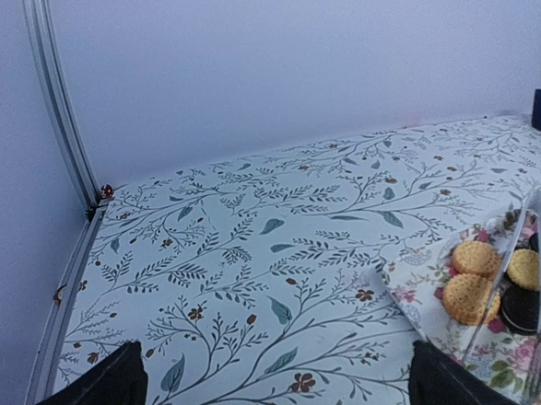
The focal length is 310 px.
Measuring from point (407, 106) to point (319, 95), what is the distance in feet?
0.657

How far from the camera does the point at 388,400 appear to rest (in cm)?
16.0

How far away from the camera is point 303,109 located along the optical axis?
533 millimetres

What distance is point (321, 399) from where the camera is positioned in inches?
6.64

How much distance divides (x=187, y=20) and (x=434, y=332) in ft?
1.644

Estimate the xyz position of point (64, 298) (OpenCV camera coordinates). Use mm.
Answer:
(-227, 105, 284)

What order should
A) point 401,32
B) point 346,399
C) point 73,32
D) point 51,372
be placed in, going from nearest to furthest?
point 346,399, point 51,372, point 73,32, point 401,32

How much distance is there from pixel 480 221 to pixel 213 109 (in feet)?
1.381

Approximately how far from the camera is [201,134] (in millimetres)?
512

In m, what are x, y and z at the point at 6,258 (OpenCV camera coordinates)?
(-0.281, 0.058, 0.250)

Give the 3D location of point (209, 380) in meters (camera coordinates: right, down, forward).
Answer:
(-0.042, 0.122, 0.189)

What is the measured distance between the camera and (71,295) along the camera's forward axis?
10.94 inches

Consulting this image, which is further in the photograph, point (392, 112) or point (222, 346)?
point (392, 112)

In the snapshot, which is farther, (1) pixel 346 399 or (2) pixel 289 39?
(2) pixel 289 39

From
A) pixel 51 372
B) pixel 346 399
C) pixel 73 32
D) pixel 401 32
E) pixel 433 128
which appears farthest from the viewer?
pixel 433 128

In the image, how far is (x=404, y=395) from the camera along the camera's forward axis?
0.525ft

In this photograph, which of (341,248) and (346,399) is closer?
(346,399)

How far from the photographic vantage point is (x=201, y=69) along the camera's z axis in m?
0.461

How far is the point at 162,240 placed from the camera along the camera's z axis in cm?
33.9

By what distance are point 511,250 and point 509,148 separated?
374mm

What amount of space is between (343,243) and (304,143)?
0.296 meters

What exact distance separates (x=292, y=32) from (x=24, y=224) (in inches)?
18.87

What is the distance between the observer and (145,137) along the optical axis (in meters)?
0.490
